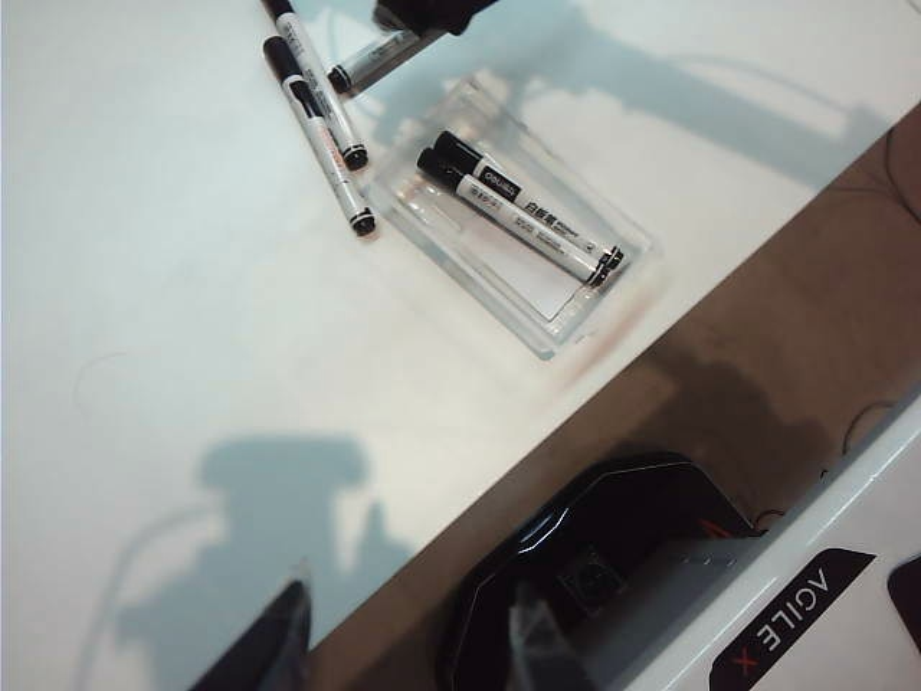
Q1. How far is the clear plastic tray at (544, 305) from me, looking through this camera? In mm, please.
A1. 426

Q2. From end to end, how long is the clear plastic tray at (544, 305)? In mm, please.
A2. 175

